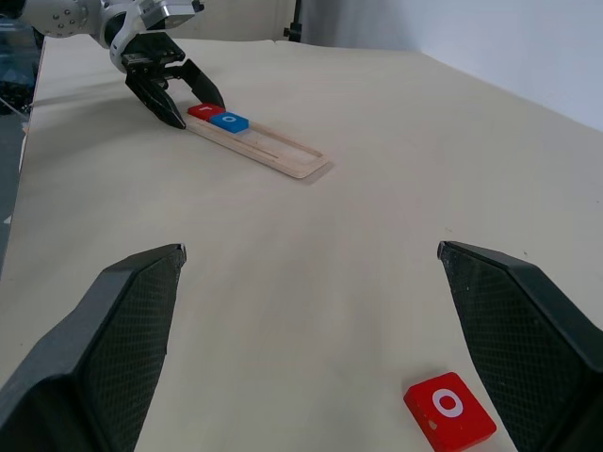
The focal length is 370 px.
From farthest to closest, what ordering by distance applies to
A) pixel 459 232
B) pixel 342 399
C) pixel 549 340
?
pixel 459 232 > pixel 342 399 > pixel 549 340

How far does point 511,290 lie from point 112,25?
1.466 ft

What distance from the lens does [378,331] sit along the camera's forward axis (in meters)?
0.212

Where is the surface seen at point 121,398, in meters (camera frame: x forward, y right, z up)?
(0.064, -0.031, -0.030)

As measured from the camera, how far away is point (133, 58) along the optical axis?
378 millimetres

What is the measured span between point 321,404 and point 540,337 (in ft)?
0.440

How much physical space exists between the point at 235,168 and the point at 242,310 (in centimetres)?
17.4

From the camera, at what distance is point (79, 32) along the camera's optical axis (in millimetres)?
388

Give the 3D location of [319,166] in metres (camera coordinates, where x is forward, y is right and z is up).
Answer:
(0.370, 0.024, 0.060)

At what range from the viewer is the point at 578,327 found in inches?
2.41

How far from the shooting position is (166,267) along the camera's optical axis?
9.0cm

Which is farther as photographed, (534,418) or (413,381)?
(413,381)

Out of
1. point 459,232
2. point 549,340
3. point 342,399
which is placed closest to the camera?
point 549,340

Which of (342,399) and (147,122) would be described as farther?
(147,122)

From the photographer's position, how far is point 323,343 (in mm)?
203

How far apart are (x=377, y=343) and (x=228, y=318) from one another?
8.5cm

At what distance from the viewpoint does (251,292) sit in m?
0.228

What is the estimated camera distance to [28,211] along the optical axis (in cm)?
26.9

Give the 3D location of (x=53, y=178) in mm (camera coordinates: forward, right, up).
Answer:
(307, -202, 40)

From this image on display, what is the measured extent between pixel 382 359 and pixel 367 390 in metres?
0.021

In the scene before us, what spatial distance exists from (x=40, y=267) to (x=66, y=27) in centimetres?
28.2

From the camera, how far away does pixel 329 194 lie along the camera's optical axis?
0.334 metres
